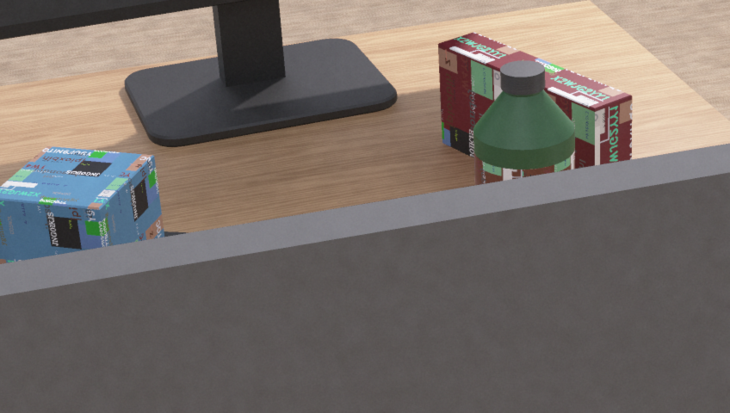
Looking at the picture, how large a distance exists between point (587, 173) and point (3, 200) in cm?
42.9

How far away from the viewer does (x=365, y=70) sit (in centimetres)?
151.4

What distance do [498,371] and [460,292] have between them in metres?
0.033

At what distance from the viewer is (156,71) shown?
60.71 inches

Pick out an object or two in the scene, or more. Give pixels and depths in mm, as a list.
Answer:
- monitor (229,81): 1496 mm

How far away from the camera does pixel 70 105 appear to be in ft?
4.949

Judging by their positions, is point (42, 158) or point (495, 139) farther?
point (495, 139)

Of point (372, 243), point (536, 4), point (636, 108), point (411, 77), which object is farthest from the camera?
point (536, 4)

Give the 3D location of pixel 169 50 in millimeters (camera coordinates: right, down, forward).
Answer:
(-472, -377, 4059)

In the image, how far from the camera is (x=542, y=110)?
1129mm

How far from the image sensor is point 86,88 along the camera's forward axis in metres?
1.543

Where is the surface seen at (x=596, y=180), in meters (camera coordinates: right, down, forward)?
(0.072, -0.008, 0.526)

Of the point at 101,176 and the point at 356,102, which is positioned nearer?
the point at 101,176

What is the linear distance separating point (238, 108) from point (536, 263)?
94.9cm

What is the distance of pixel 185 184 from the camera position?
1.344 m

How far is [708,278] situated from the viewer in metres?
0.540

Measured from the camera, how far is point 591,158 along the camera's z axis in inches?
48.36
